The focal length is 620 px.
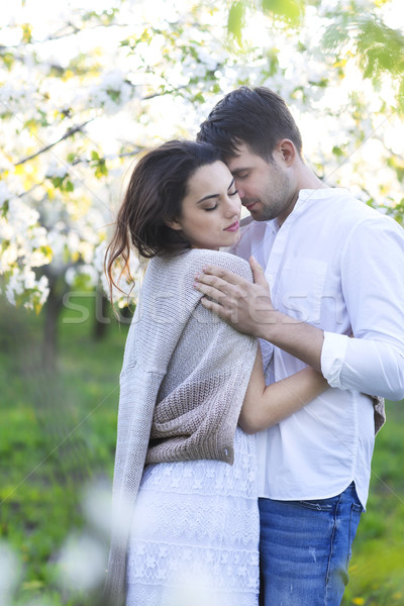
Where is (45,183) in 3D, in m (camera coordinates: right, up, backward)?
(-0.80, 0.61, -3.15)

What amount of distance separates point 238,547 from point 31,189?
2152 millimetres

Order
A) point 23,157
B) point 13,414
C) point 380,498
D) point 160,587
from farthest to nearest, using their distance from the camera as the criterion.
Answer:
point 13,414 > point 380,498 > point 23,157 > point 160,587

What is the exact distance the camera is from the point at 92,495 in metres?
1.68

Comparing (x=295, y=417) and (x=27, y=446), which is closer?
(x=295, y=417)

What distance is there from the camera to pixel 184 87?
276cm

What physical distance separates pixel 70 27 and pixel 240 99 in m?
1.70

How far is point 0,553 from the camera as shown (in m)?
3.39

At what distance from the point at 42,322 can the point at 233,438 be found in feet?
31.0

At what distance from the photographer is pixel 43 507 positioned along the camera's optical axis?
4.17 m

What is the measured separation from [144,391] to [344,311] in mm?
564

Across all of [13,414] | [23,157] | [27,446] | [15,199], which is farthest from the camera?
[13,414]

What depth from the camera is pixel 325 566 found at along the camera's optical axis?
1.55 metres

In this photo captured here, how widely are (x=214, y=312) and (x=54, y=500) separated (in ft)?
10.2

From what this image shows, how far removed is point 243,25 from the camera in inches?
31.7

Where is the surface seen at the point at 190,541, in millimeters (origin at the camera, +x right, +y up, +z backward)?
(-28, -578, -1489)

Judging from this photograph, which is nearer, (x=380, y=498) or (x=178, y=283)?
(x=178, y=283)

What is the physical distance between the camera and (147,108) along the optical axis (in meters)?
2.96

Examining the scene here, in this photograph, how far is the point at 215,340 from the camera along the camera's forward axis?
5.14 feet

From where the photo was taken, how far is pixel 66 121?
3.00 meters

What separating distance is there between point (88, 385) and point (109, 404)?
1.04m

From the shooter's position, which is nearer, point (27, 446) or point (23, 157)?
point (23, 157)

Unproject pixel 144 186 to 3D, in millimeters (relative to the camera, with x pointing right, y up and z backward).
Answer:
(-166, 340, -1791)
